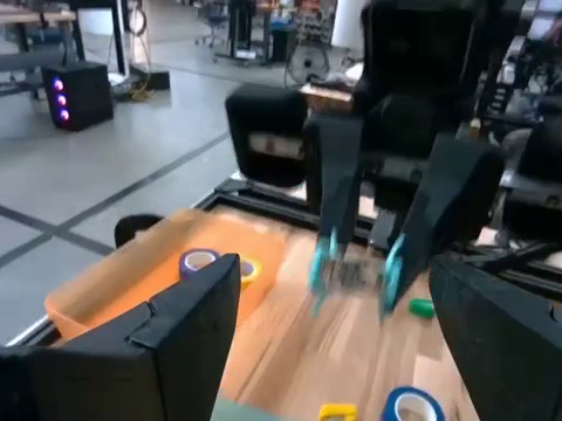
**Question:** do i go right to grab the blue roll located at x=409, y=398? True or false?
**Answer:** True.

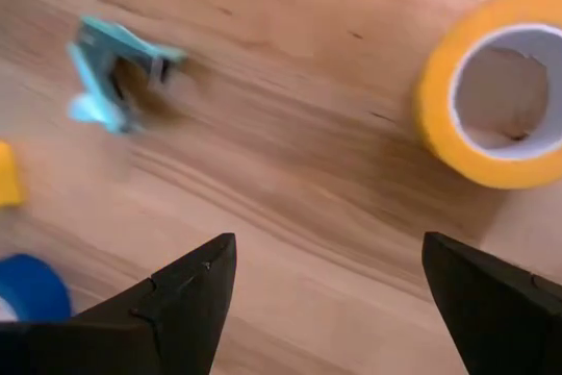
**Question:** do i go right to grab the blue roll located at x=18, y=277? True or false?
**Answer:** False.

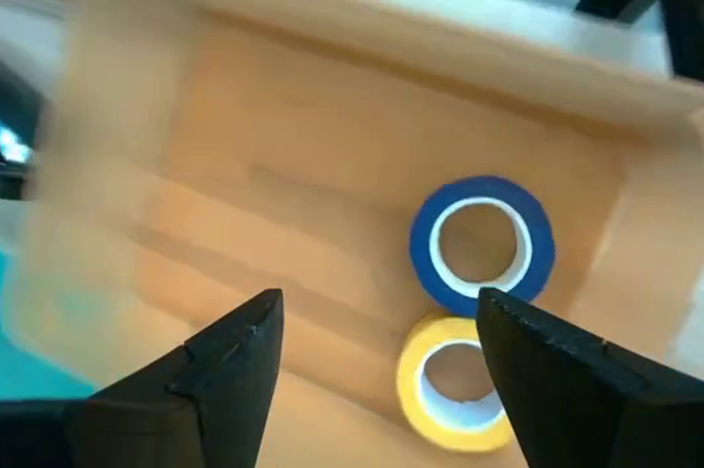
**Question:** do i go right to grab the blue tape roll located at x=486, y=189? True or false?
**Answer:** True.

